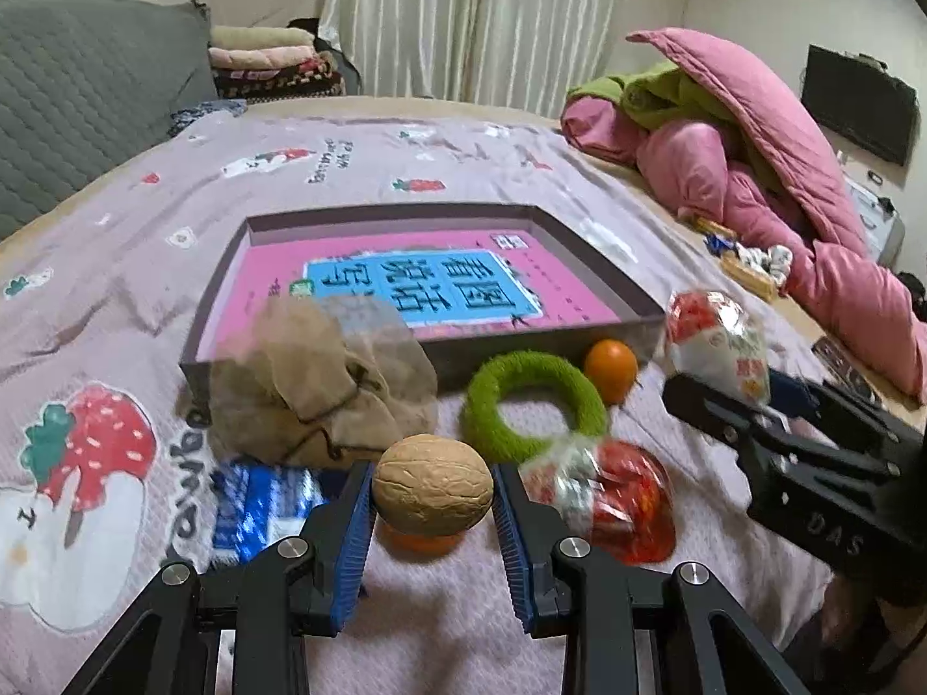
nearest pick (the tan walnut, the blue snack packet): The tan walnut
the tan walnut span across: 32 mm
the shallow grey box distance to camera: 223 mm
